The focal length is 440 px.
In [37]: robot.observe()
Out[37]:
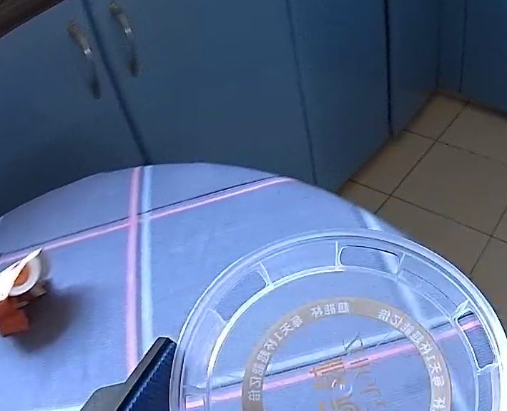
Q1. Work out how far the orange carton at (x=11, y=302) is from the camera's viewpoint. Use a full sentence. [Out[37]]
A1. The range from the camera to the orange carton at (x=11, y=302) is 0.277 m.

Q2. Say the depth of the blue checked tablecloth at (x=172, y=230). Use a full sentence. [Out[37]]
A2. The distance between the lens and the blue checked tablecloth at (x=172, y=230) is 0.332 m.

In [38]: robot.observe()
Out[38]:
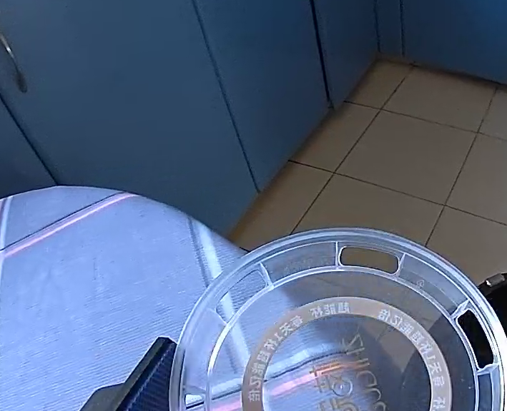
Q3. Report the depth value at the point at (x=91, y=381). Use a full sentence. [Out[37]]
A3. Relative to the camera, the point at (x=91, y=381) sits at a depth of 0.252 m.

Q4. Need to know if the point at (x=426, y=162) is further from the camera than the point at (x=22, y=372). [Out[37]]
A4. Yes.

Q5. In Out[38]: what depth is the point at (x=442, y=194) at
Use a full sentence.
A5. The point at (x=442, y=194) has a depth from the camera of 0.987 m.

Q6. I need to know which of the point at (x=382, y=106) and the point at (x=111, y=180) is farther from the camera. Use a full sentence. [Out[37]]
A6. As for the point at (x=382, y=106) and the point at (x=111, y=180), the farther away is the point at (x=382, y=106).

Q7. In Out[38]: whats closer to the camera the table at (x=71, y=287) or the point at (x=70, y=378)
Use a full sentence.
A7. Looking at the table at (x=71, y=287) and the point at (x=70, y=378), what sits nearer the lens is the point at (x=70, y=378).

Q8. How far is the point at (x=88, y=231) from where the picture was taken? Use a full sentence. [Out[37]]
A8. As far as I can tell, the point at (x=88, y=231) is 0.355 m from the camera.

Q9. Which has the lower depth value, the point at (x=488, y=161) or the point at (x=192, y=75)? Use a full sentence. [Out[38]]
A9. In the comparison between the point at (x=488, y=161) and the point at (x=192, y=75), the closer to the camera is the point at (x=192, y=75).

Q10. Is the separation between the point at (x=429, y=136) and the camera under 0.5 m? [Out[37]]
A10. No.

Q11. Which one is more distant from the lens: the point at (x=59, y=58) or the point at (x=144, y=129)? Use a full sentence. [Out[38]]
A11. Of the point at (x=59, y=58) and the point at (x=144, y=129), the one sitting further away is the point at (x=144, y=129).

